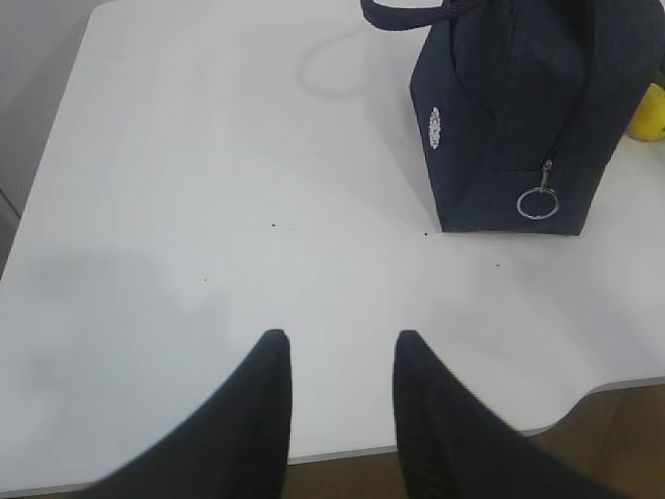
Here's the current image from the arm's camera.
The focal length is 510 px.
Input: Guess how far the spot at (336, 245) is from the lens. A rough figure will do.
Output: approx. 450 mm
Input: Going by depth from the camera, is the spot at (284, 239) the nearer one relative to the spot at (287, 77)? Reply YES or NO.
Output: YES
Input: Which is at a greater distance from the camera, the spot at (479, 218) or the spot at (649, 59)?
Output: the spot at (479, 218)
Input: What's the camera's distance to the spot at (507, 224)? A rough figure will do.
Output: approx. 428 mm
